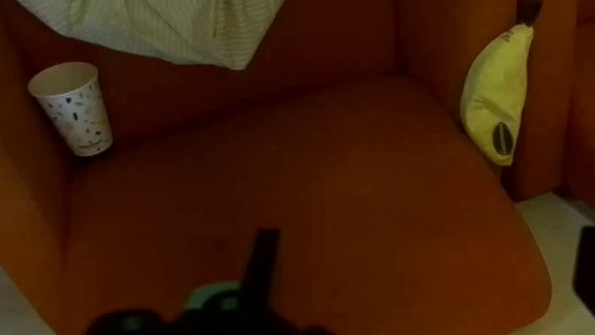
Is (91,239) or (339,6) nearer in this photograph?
(91,239)

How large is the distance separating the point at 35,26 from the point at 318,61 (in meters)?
0.40

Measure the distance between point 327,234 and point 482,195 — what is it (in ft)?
0.68

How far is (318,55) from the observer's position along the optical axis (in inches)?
34.82

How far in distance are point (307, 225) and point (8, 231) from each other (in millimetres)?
366

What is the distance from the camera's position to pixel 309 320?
0.63 metres

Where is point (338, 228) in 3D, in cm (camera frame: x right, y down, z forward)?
(5.3, 7.8, 69.8)

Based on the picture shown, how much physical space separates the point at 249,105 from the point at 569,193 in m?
0.57

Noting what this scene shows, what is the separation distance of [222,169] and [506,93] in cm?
40.9

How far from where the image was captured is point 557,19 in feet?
2.40

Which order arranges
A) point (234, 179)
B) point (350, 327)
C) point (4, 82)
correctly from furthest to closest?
point (234, 179)
point (4, 82)
point (350, 327)

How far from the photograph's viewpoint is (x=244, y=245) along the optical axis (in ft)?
2.30

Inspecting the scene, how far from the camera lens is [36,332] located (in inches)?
33.71

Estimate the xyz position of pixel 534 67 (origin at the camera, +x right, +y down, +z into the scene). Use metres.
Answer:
(0.335, -0.142, 0.760)

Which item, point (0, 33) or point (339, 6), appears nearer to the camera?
point (0, 33)

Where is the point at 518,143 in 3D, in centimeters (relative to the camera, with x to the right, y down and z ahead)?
(34.5, -3.7, 84.2)

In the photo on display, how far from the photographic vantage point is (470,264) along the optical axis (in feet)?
2.11

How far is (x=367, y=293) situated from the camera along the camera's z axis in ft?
2.09

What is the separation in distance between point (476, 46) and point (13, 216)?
622mm

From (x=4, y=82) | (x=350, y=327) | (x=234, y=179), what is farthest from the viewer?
(x=234, y=179)

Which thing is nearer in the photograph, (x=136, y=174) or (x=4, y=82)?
(x=4, y=82)

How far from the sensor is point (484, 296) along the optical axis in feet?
2.07

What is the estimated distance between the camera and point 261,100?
0.90 meters
